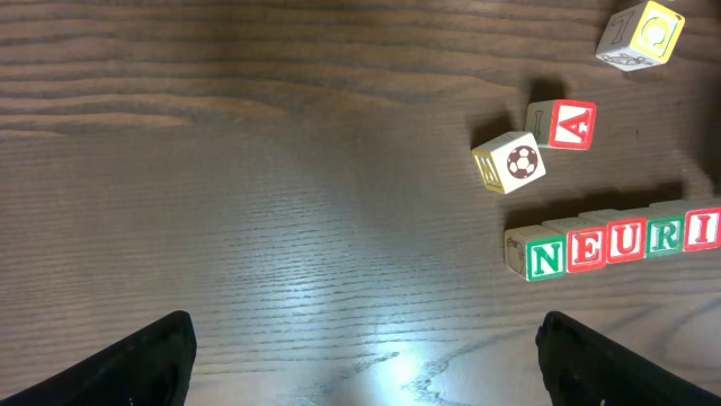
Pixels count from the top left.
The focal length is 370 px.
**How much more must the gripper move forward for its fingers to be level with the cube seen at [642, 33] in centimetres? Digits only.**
18.1

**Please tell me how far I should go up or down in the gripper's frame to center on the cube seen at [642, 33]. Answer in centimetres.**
up: 6.8

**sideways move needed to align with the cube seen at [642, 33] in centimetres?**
right: 17.6

